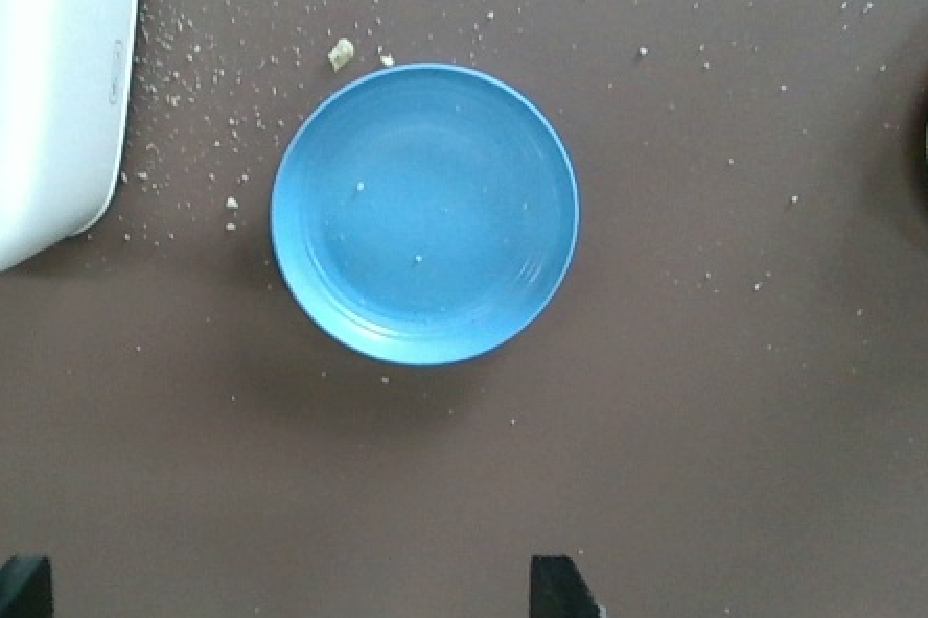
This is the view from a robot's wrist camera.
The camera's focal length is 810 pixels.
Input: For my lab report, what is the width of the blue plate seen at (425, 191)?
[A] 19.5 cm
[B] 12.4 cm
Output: [A]
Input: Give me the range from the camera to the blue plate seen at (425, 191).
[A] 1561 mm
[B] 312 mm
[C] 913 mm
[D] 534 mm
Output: [D]
